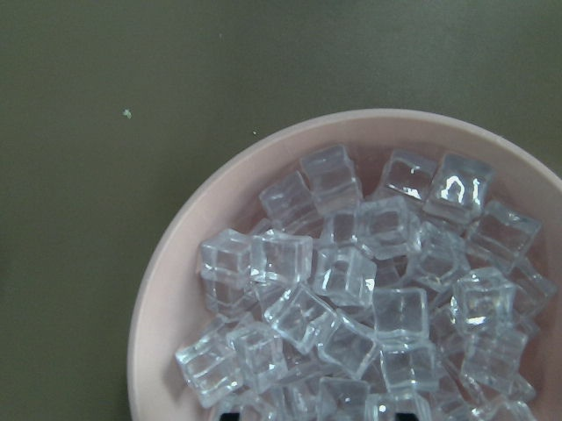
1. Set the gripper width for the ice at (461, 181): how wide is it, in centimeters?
That'd be about 2.2 centimeters.
